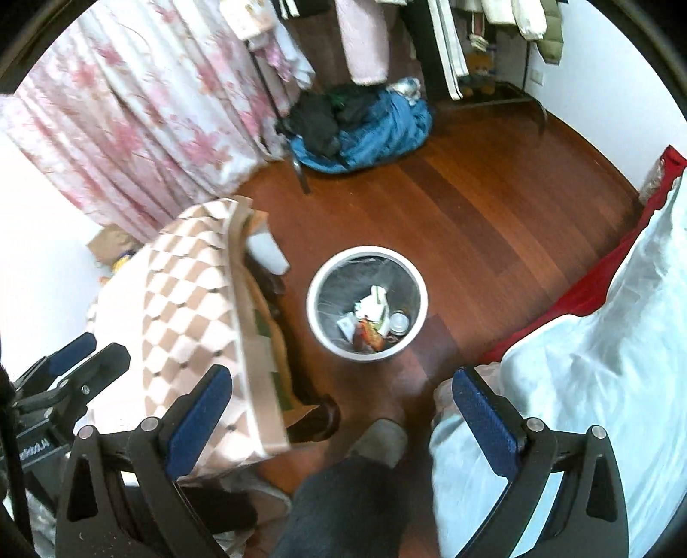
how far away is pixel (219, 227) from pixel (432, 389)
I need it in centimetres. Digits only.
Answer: 70.9
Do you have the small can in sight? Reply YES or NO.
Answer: YES
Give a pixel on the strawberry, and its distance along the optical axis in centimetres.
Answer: not in this picture
